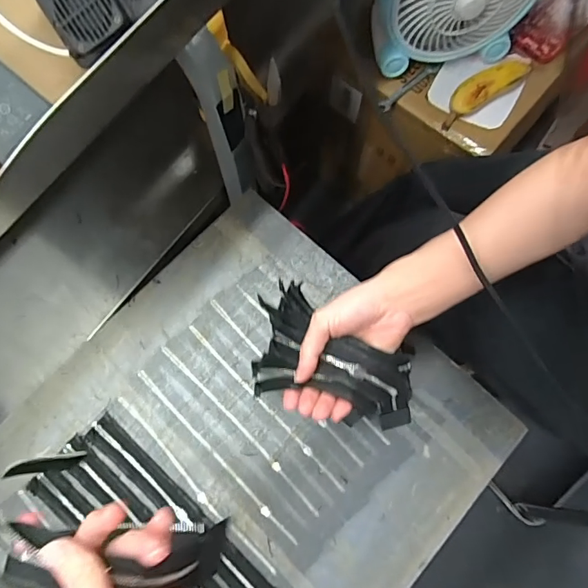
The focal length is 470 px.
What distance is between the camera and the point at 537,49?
0.723m

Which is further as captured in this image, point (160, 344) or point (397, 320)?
point (160, 344)

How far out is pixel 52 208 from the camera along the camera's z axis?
2.498 feet

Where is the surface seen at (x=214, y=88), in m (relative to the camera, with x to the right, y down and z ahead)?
(-0.100, -0.258, 0.586)

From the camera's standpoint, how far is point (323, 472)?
536 mm

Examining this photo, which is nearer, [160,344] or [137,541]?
[137,541]

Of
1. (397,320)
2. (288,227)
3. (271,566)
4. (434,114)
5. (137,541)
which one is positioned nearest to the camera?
(137,541)

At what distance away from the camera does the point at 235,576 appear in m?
0.513

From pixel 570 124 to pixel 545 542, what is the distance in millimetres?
850

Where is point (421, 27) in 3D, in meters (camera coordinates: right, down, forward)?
(0.171, -0.356, 0.626)

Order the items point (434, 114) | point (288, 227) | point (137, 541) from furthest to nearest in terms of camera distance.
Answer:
point (434, 114) > point (288, 227) > point (137, 541)

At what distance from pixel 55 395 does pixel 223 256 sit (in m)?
0.260

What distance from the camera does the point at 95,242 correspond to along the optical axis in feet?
2.495

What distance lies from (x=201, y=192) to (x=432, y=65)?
1.366 feet

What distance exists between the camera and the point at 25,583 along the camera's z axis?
9.82 inches

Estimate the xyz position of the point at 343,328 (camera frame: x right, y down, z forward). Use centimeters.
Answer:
(4.2, 2.9, 39.5)

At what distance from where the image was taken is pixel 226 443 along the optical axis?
0.548m

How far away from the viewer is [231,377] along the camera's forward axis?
1.861ft

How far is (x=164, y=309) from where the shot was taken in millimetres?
580

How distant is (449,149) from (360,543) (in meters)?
0.552

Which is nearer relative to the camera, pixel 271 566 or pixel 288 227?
pixel 271 566

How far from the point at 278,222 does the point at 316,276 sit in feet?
0.289

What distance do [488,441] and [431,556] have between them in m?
0.144
